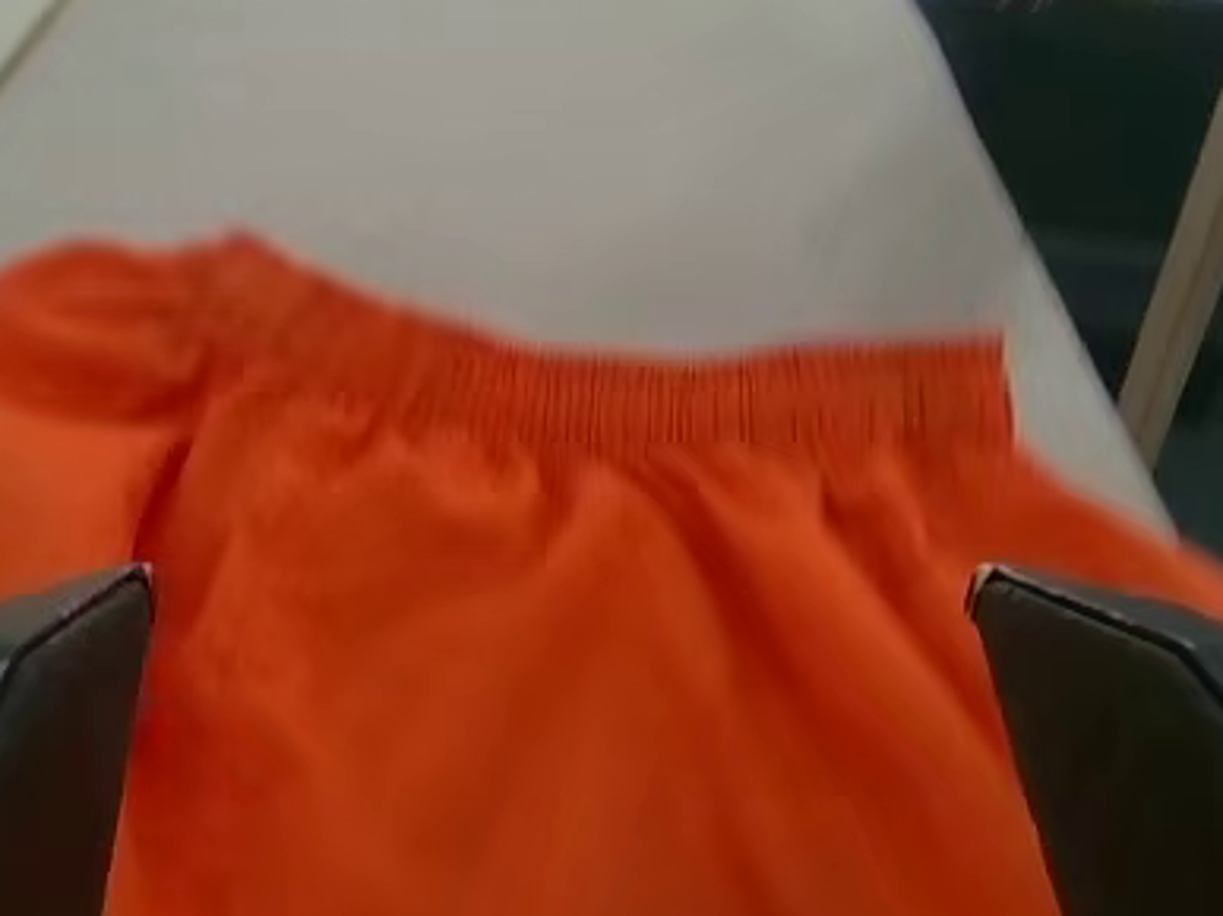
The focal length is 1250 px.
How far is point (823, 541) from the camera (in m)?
0.23
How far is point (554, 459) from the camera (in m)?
0.27
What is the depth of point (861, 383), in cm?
26.6
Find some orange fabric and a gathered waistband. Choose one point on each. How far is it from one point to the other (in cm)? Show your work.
Orange fabric: pixel (583, 873), depth ≈ 19.7 cm
Gathered waistband: pixel (273, 314), depth ≈ 32.0 cm
Difference in the image plane ≈ 12.9 cm
Depth difference = 32.0 − 19.7 = 12.3 cm
Distance = √(difference in the image plane² + depth difference²) = √(12.9² + 12.3²) = 17.8 cm
